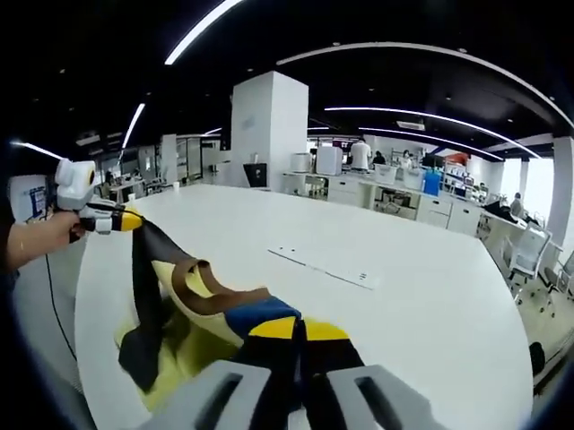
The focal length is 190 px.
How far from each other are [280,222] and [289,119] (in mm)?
2679

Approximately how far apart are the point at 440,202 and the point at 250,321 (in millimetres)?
2210

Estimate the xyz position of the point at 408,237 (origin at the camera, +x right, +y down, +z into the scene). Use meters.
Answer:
(0.413, 0.028, 0.606)

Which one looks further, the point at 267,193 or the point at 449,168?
the point at 449,168

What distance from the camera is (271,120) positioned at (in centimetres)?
245.1

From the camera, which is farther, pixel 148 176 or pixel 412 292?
pixel 148 176

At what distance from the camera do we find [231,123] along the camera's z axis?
2.85 metres

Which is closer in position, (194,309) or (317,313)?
(194,309)

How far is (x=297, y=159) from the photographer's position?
2550 mm

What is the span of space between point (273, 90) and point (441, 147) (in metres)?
5.59

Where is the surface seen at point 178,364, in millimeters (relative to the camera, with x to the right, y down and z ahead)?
(-158, 182, 170)

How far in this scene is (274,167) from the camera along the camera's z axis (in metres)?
2.79

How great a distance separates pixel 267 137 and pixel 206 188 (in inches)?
60.53

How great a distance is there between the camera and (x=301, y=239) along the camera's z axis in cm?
58.6

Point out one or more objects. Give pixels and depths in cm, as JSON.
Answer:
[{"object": "table", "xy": [430, 296], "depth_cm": 32.0}, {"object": "garment", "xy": [193, 300], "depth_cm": 15.9}]

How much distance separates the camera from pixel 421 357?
19.1 centimetres

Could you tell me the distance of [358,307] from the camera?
1.030 ft

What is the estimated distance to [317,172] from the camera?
243.8 cm
